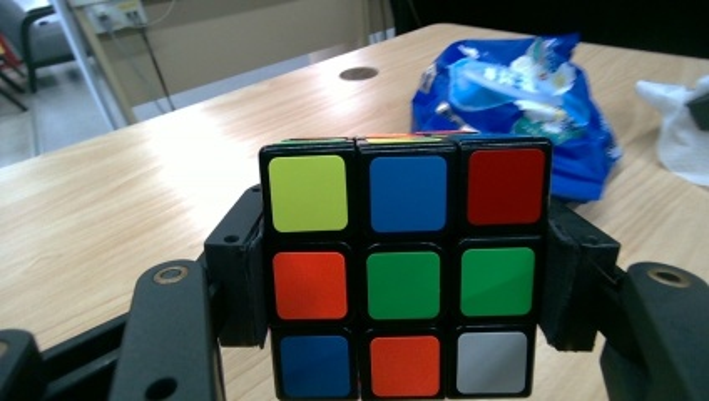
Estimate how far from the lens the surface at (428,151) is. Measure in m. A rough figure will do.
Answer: 0.07 metres
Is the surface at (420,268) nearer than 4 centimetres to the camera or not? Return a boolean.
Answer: false
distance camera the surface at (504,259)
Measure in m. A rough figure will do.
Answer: 0.08 metres
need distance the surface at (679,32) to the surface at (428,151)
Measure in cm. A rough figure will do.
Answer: 113 centimetres
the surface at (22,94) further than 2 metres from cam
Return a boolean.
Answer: true
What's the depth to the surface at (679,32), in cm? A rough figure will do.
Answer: 84 centimetres
